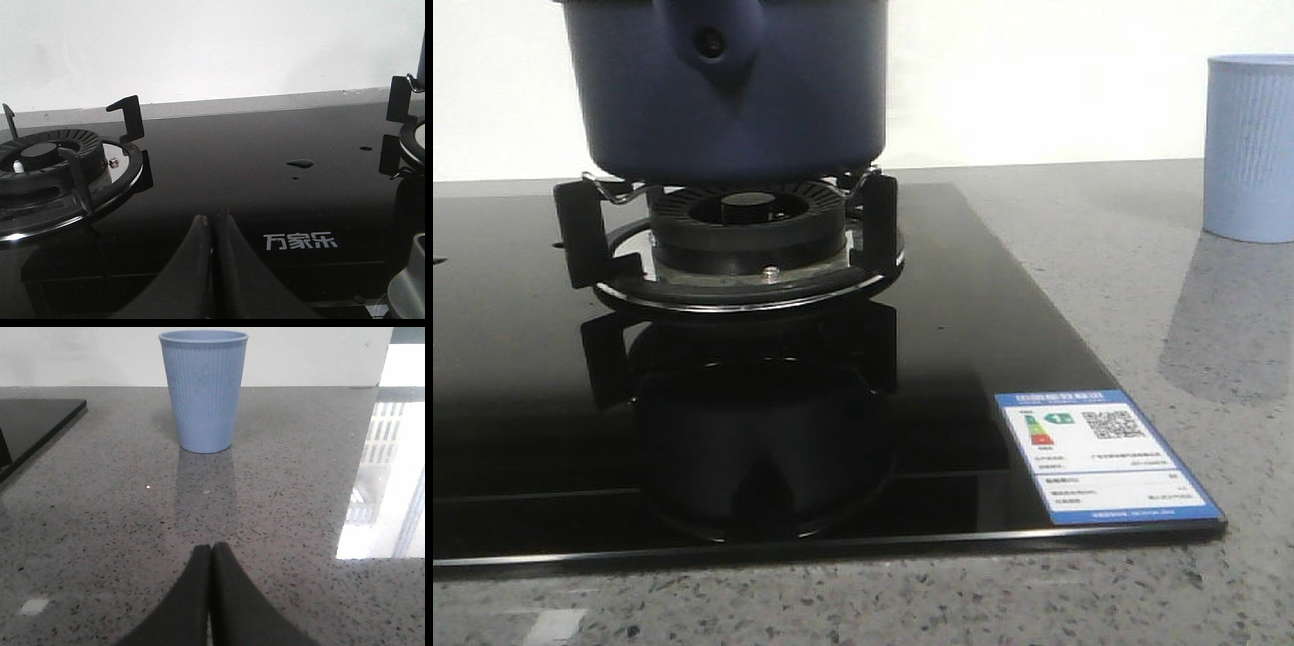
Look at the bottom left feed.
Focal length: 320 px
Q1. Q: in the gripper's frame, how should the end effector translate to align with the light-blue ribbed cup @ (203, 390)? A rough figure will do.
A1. 1 cm left, then 4 cm up.

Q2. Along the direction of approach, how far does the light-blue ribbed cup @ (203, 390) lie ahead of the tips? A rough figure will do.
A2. About 20 cm.

